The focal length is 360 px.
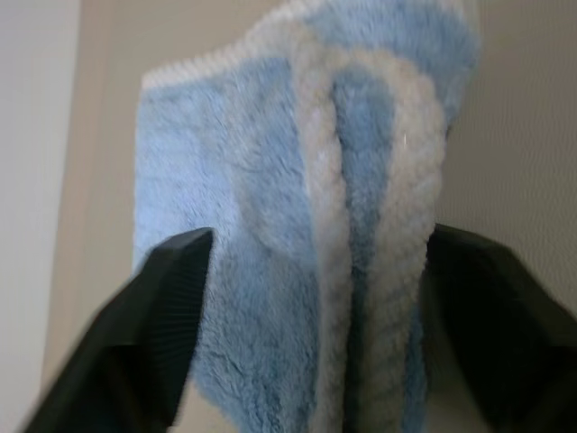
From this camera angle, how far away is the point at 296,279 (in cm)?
9.0

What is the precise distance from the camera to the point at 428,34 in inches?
3.15

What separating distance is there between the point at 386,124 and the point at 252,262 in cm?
5.2

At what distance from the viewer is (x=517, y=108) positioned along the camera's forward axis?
0.083 metres

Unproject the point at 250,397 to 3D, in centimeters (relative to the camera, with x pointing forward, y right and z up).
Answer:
(9.7, -0.9, -5.0)

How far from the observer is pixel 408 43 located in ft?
0.262

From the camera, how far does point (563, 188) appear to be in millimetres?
79

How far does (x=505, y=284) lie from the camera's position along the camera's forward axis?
6.5 centimetres

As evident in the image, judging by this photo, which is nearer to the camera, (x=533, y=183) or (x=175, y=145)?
(x=533, y=183)

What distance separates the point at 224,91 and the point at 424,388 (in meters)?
0.098

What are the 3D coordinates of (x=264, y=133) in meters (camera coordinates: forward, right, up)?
(0.095, -0.005, 0.022)

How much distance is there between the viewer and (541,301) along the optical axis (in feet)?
0.205

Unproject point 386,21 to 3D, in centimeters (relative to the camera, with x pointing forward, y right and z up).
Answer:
(8.1, 2.4, 4.5)

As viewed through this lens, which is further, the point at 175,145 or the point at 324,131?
the point at 175,145

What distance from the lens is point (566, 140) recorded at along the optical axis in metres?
0.078

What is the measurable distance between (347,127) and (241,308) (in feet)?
0.190

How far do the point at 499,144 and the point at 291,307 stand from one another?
64 mm

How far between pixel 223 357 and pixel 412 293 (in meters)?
0.061

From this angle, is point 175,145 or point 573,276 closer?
point 573,276

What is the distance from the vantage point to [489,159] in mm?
84
